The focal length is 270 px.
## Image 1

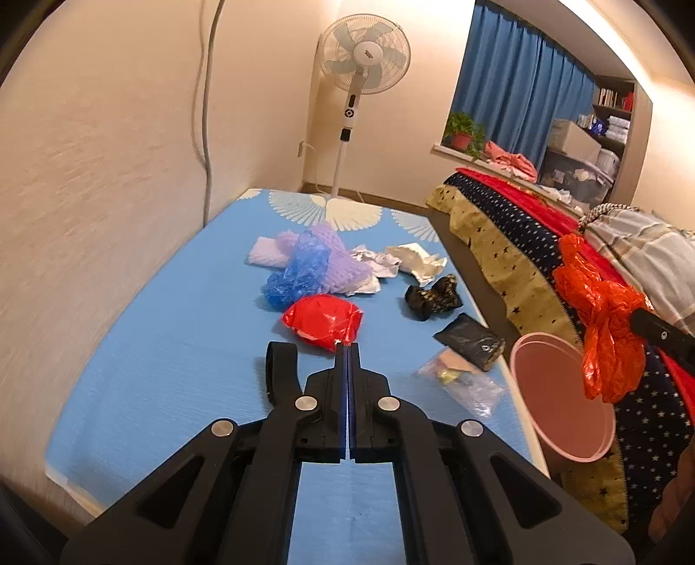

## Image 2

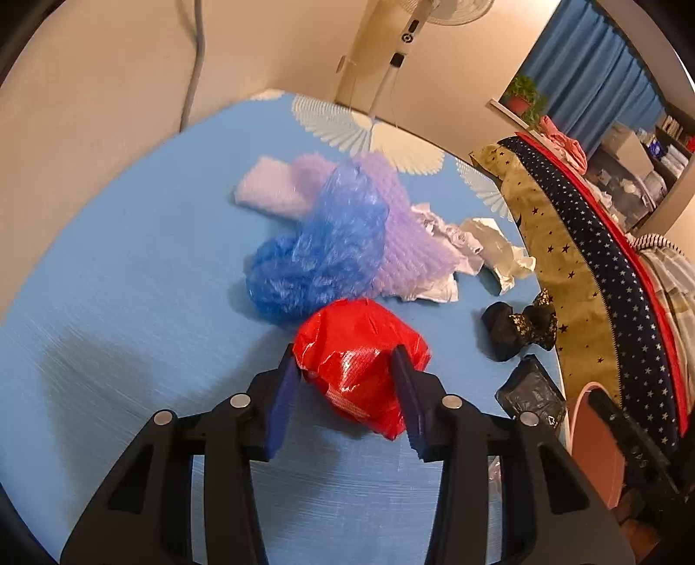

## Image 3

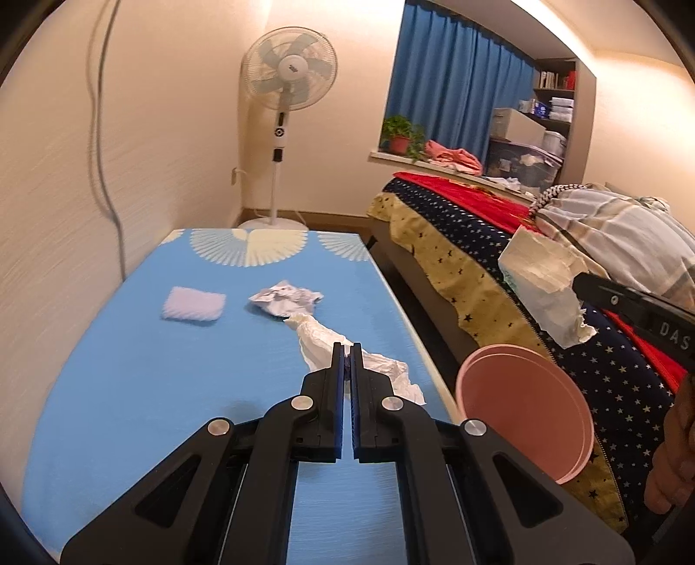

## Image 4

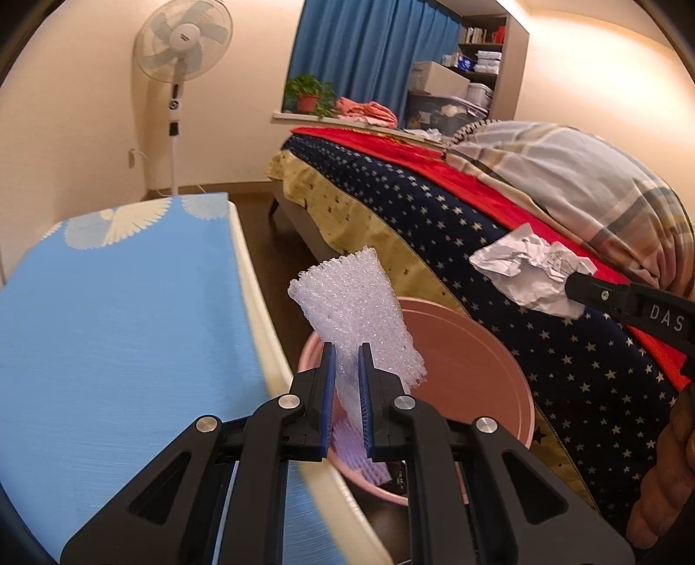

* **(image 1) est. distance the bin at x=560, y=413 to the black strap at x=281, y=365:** 20 inches
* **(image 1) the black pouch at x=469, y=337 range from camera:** 13 inches
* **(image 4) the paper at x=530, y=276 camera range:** 6 inches
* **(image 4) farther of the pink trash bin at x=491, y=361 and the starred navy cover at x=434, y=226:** the starred navy cover
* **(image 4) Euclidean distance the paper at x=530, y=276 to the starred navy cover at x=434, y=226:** 9 inches
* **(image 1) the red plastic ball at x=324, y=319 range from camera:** 11 inches
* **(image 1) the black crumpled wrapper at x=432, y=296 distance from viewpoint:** 14 inches
